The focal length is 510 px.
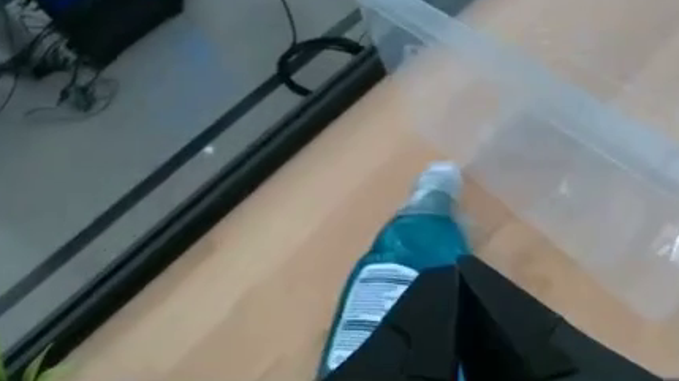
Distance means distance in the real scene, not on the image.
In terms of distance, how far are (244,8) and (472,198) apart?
6.831ft

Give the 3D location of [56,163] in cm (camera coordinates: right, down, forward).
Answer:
(-100.5, -9.7, 195.7)

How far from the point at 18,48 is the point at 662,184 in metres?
2.820

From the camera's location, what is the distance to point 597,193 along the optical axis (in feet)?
0.699

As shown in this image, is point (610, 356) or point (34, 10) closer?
point (610, 356)

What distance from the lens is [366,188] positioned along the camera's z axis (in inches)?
14.07

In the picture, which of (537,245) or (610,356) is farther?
(537,245)

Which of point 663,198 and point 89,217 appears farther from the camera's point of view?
point 89,217

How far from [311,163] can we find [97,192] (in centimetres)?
161.0

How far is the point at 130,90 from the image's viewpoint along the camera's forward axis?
2089mm

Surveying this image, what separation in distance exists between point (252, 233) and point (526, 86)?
0.779 ft

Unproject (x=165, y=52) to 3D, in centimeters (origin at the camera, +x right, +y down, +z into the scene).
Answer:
(-70.2, -56.3, 217.7)

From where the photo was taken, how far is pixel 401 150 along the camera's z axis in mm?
368

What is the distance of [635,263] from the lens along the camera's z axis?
263 millimetres

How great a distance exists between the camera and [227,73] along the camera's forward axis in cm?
196.6

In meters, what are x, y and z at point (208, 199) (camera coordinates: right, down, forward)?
(-0.091, 0.007, 0.375)

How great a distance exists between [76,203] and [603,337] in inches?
72.35

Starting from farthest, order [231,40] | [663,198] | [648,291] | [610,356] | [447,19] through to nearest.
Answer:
1. [231,40]
2. [648,291]
3. [447,19]
4. [663,198]
5. [610,356]

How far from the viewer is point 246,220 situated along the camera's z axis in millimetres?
375

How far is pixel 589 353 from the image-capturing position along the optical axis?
6.1 cm

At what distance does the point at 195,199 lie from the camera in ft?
1.236

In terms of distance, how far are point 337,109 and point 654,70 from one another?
23.4 cm

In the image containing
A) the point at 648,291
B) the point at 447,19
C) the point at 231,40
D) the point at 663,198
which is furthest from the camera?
the point at 231,40
